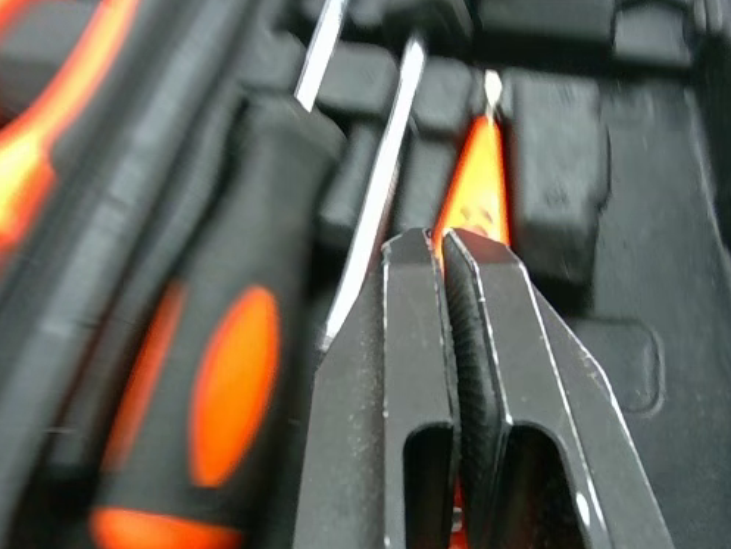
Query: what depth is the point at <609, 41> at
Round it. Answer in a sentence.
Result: The point at <609, 41> appears at a camera distance of 0.14 metres.
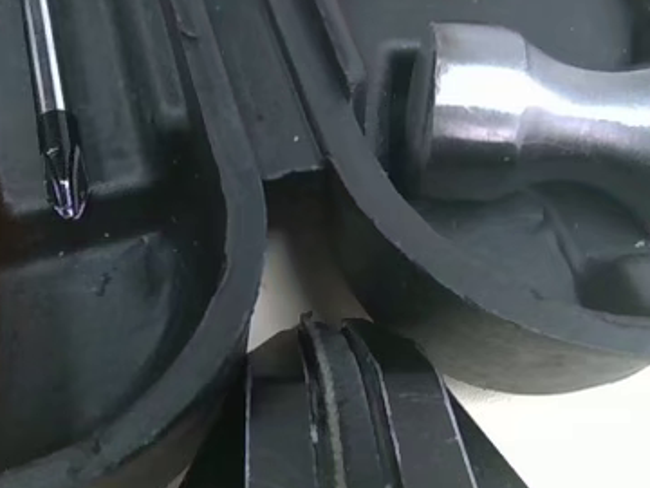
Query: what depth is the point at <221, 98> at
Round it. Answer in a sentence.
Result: The point at <221, 98> appears at a camera distance of 0.09 metres.
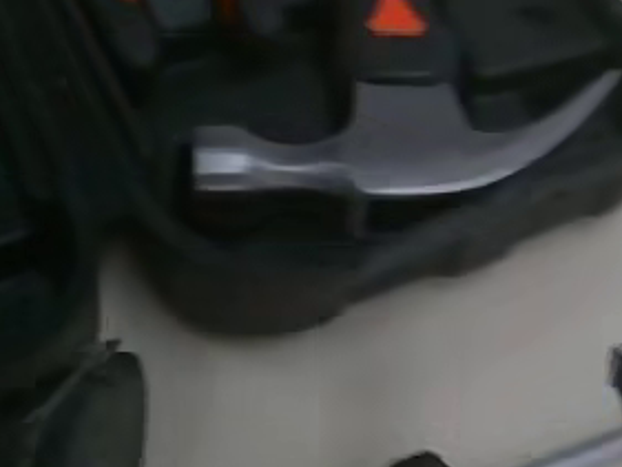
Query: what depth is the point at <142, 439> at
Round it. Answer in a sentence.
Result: The point at <142, 439> appears at a camera distance of 0.10 metres.
